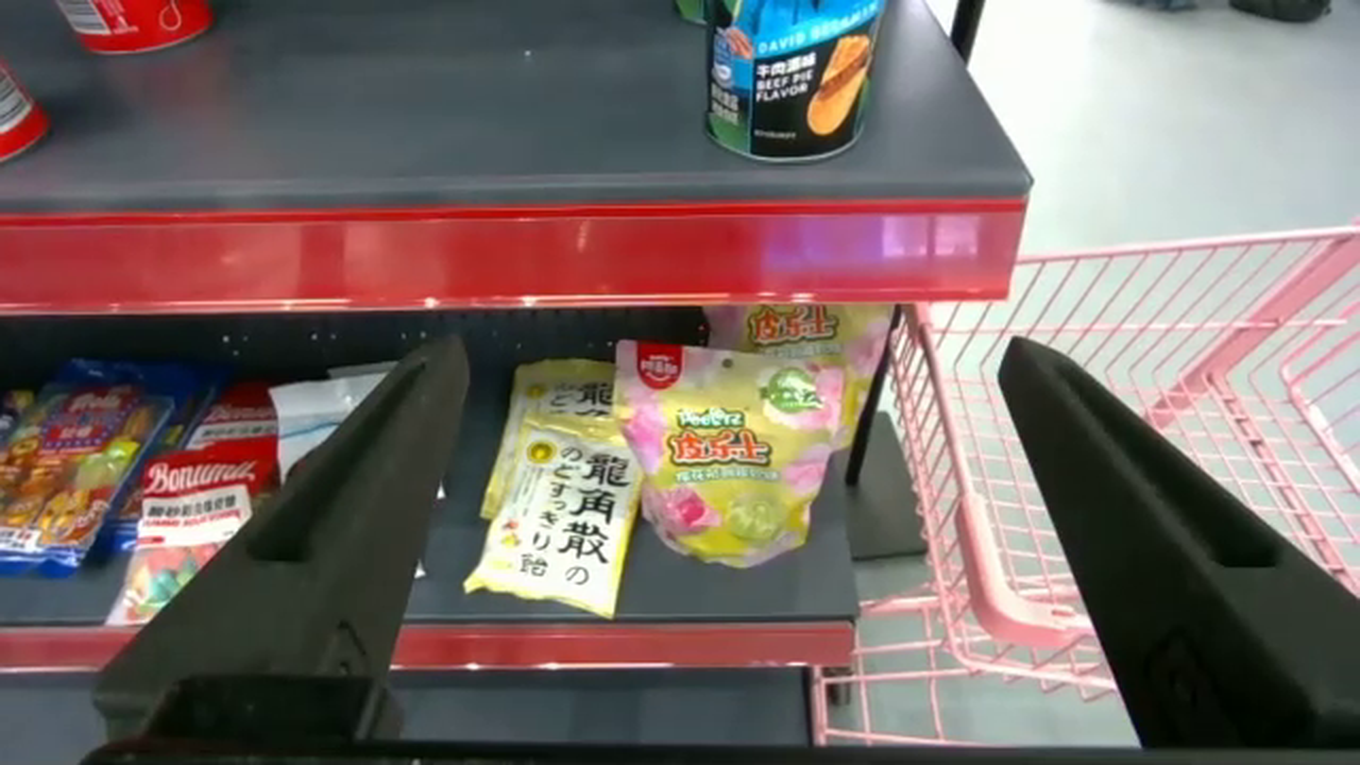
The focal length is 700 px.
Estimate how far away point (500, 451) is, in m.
0.674
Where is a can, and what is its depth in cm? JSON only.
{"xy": [791, 45], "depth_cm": 24.1}
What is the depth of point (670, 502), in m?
0.570
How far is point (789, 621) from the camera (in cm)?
57.9
